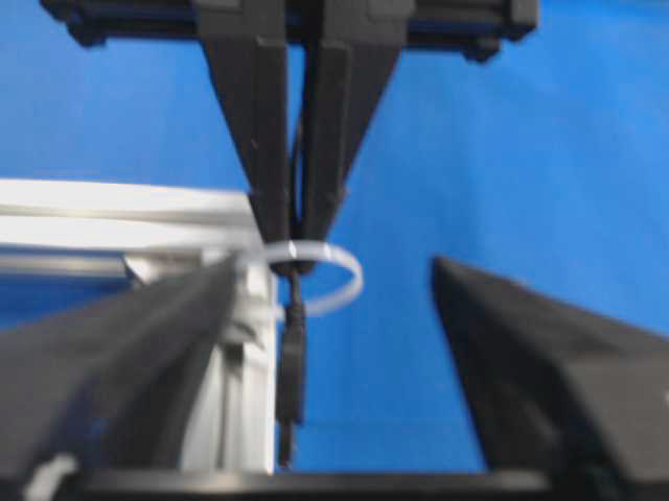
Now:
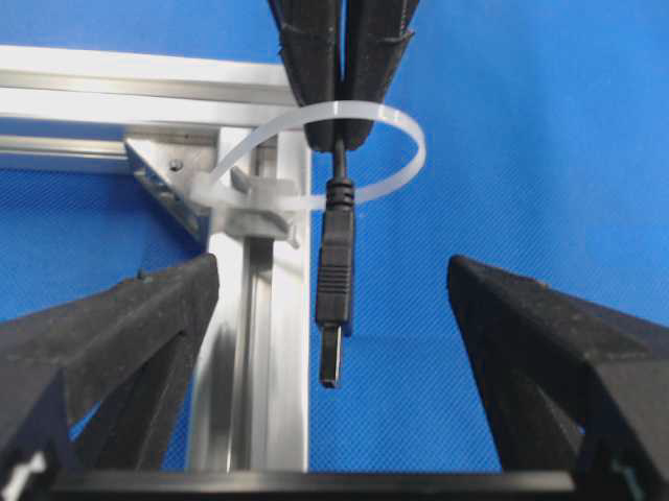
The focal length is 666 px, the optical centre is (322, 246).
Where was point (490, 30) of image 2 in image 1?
[428, 153]
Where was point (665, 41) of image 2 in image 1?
[576, 157]
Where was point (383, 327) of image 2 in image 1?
[336, 411]
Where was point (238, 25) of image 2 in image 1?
[216, 154]
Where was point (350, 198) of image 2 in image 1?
[302, 319]
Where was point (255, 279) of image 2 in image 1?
[230, 375]
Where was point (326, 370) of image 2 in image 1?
[284, 453]
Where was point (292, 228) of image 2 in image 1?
[259, 333]
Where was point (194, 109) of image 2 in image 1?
[180, 234]
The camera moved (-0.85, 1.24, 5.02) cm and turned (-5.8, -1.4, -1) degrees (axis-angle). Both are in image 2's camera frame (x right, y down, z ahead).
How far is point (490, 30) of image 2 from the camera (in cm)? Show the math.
In image 1: (428, 153)
Lens distortion: small
Without the rotation = (428, 153) rotated by (5.8, 1.4, 1) degrees = (449, 85)
Parallax in y = 85 - 30 = 55 px
Pixels from centre = 85 - 246 = -161 px
Depth = (focal length * move down - pixels from centre * move ahead) / parallax = (666 * 1.24 - (-161) * 5.02) / 55 = (825.84 - (-808.22)) / 55 = 1634.06 / 55 = 29.7 cm
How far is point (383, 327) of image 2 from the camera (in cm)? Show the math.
In image 1: (336, 411)
Lens distortion: small
Without the rotation = (336, 411) rotated by (5.8, 1.4, 1) degrees = (350, 341)
Parallax in x = 350 - 383 = -33 px
Pixels from centre = 350 - 322 = 28 px
Depth = (focal length * move right - pixels from centre * move ahead) / parallax = (666 * (-0.85) - 28 * 5.02) / (-33) = (-566.1 - 140.56) / (-33) = -706.66 / (-33) = 21.4 cm
